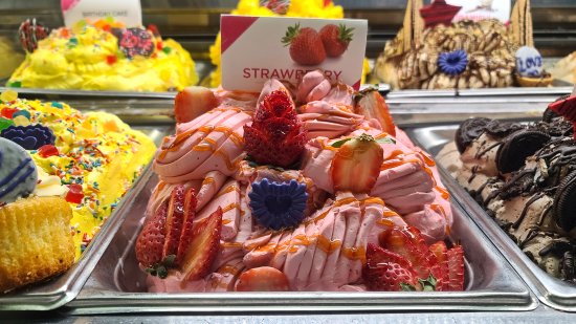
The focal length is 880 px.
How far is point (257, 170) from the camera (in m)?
0.55
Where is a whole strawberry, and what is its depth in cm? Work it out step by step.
Location: (275, 132)
Endpoints: (272, 165), (278, 90)
Apparent size = sqrt((278 - 272)**2 + (165 - 90)**2) = 75 px
Actual size ~ 4.7 cm
Distance = focal length * actual size / apparent size = 880 * 4.7 / 75 = 55.1 cm
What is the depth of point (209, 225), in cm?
52.5
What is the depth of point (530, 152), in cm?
62.8
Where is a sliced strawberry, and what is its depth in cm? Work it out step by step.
Location: (174, 221)
Endpoints: (169, 255), (180, 185)
Apparent size = sqrt((180 - 169)**2 + (255 - 185)**2) = 71 px
Actual size ~ 4.3 cm
Distance = focal length * actual size / apparent size = 880 * 4.3 / 71 = 53.3 cm
